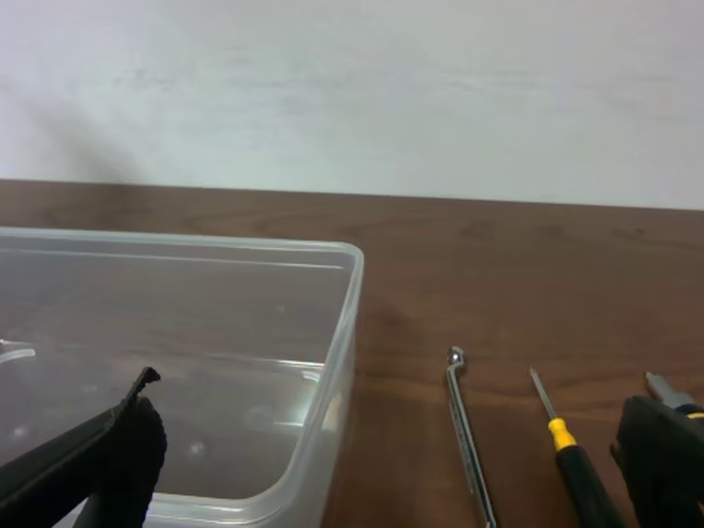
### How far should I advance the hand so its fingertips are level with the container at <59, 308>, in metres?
0.241 m.

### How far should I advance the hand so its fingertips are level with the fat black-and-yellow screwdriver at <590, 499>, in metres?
0.102 m.

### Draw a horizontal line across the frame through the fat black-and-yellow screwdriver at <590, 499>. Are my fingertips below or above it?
Above.

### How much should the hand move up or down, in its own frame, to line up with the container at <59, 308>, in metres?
Down 0.112 m.

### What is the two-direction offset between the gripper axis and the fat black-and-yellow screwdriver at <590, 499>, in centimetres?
Right 10.6 cm, down 14.4 cm.

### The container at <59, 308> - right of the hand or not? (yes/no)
No.

